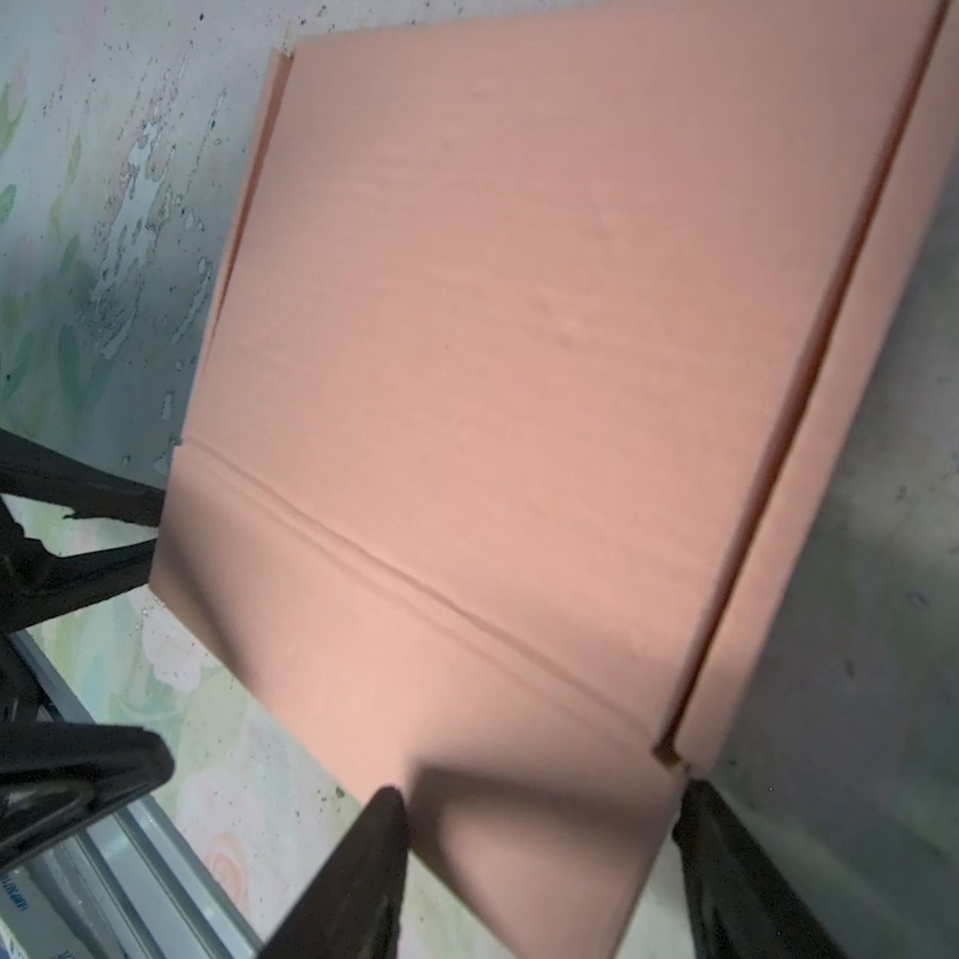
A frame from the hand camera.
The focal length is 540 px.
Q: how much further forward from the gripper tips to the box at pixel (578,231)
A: Looks like 0.036 meters.
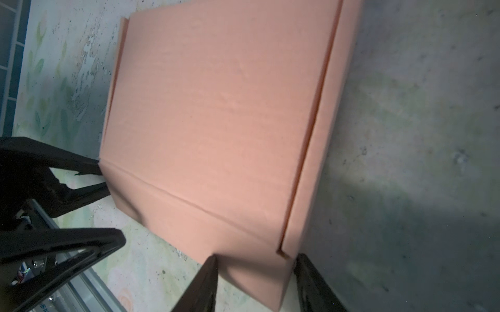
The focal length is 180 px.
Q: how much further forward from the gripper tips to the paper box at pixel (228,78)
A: Looks like 0.029 meters.
